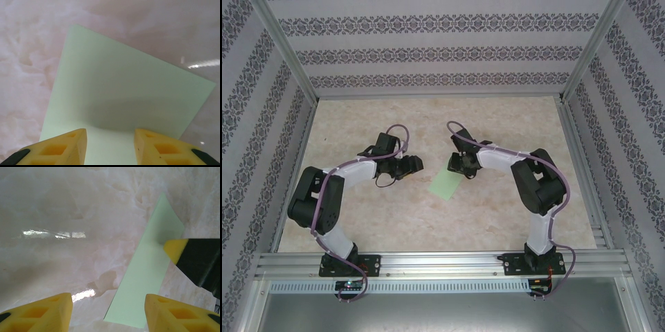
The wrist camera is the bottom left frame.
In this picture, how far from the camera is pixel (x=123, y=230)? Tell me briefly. From where the picture was taken, pixel (x=123, y=230) is about 0.158m away.
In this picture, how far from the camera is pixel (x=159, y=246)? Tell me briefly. From where the picture was taken, pixel (x=159, y=246) is about 0.211m away.
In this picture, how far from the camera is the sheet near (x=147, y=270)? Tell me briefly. From where the picture was taken, the sheet near (x=147, y=270) is about 0.202m away.
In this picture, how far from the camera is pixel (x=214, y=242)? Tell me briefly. From where the picture was taken, pixel (x=214, y=242) is about 0.133m away.
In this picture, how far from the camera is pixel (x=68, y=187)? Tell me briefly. From where the picture was taken, pixel (x=68, y=187) is about 0.111m away.
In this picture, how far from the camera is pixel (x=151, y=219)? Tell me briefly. From where the picture was taken, pixel (x=151, y=219) is about 0.187m away.
